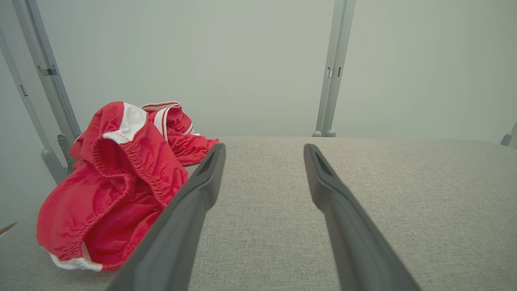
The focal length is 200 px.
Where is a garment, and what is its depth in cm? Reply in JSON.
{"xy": [137, 144], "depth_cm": 24.6}
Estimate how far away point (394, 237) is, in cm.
22.5
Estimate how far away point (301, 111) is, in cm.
76.1
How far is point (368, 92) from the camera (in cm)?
74.8
